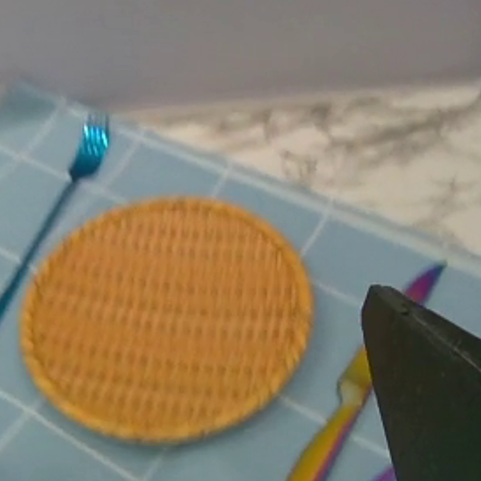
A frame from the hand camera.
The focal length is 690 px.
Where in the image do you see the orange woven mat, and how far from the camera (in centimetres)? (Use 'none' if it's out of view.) x=162, y=318, 43.2 cm
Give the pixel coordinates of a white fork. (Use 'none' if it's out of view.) none
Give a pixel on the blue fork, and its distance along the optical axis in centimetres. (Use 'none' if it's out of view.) x=39, y=230, 50.0 cm
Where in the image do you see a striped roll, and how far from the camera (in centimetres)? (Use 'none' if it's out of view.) none
